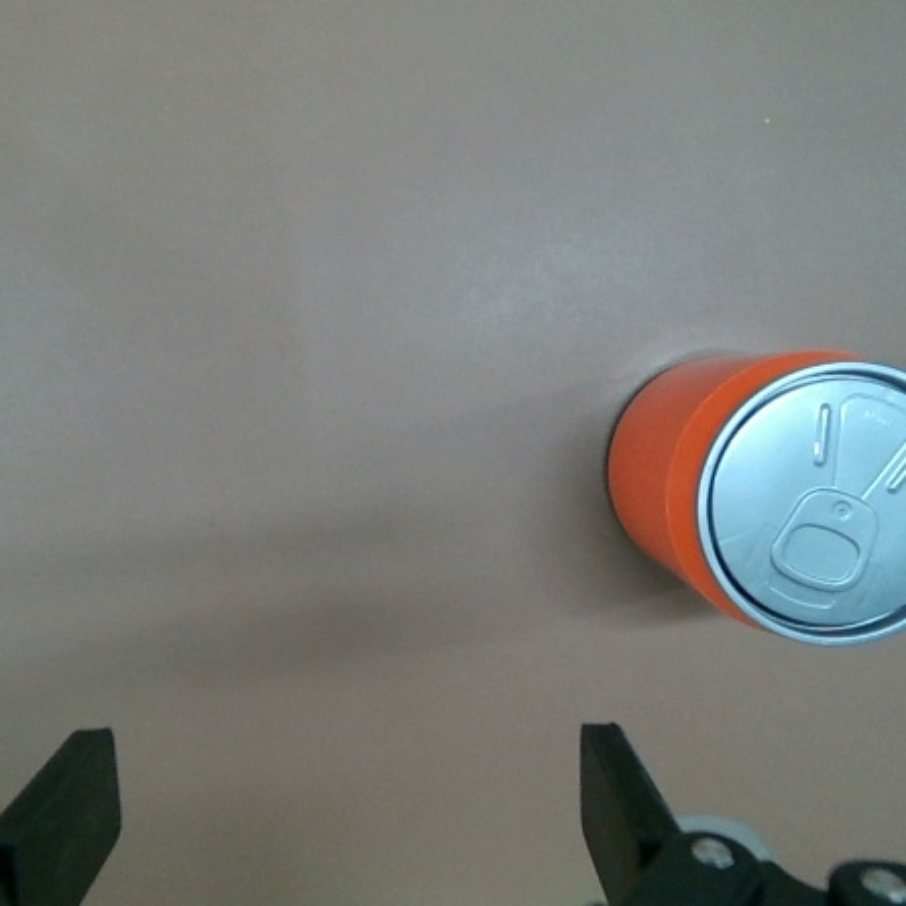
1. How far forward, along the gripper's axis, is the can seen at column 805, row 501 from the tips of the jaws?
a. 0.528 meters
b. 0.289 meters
b.
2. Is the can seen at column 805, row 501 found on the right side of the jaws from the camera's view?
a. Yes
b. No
a.
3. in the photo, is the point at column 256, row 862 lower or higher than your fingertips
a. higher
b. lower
b.
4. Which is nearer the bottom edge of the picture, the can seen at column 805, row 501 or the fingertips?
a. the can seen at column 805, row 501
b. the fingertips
b.
